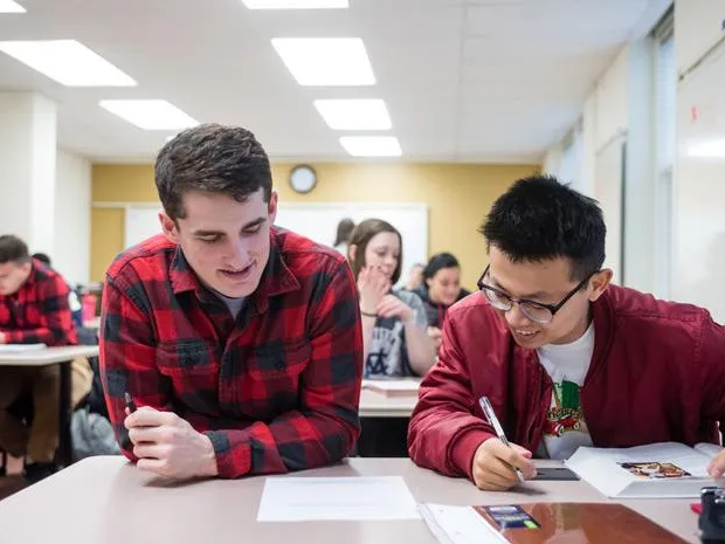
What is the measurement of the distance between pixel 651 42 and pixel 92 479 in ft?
15.1

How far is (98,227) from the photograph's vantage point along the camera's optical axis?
973 centimetres

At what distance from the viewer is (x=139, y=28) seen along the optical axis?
15.2 feet

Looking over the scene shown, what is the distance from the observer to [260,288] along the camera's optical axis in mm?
1429

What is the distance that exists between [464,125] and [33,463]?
4992mm

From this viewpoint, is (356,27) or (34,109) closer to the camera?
(356,27)

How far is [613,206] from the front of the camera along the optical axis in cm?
524

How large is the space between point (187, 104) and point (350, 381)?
5.52m

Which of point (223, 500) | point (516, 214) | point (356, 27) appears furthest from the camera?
point (356, 27)

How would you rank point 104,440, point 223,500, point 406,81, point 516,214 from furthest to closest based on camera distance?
point 406,81
point 104,440
point 516,214
point 223,500

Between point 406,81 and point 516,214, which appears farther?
point 406,81

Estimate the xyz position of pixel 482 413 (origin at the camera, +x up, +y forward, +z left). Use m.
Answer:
(-0.28, 1.48, -0.24)

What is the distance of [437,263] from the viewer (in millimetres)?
4534

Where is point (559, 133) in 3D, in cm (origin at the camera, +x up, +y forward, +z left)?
(143, 775, -205)

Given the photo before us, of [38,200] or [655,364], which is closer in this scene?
[655,364]

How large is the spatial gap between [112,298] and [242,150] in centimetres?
38

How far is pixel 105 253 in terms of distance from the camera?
976cm

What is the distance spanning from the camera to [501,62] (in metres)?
5.30

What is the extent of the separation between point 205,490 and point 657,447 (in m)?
0.84

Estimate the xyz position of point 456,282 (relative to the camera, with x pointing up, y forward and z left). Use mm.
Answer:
(-63, 4478, -564)

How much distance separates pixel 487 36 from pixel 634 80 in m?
1.03

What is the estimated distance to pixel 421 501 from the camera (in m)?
1.15

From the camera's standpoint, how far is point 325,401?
1.45 meters
